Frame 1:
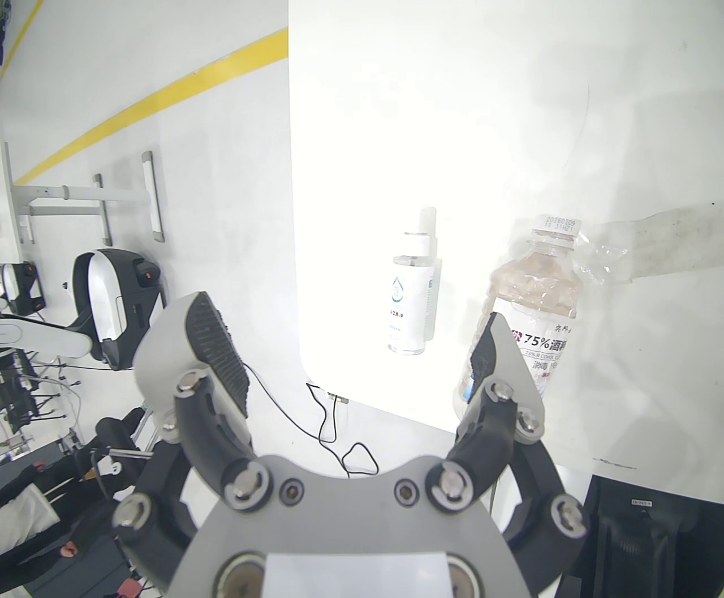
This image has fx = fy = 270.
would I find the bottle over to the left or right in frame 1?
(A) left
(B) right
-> B
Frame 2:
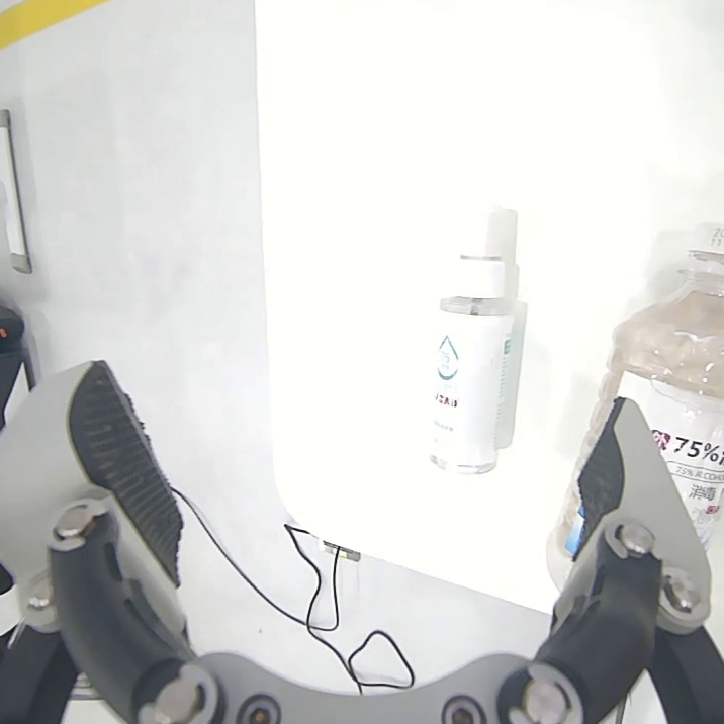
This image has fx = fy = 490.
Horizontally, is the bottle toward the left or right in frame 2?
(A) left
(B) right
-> B
